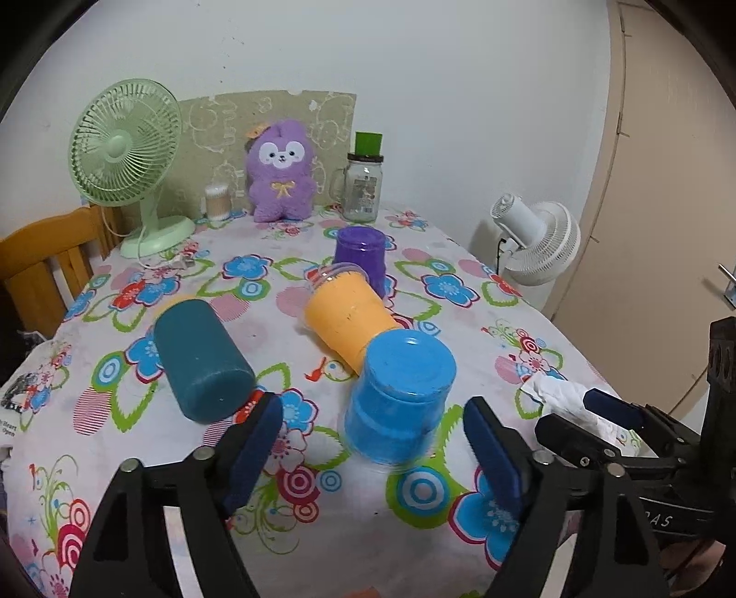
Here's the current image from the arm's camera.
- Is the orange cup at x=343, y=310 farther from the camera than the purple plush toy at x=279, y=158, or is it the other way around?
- The purple plush toy
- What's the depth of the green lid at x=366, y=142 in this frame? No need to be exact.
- 46 centimetres
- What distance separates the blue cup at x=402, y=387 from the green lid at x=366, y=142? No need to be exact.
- 49 centimetres
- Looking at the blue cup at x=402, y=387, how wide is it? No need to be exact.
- 5 centimetres
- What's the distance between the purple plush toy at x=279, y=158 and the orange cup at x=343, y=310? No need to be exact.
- 42 centimetres
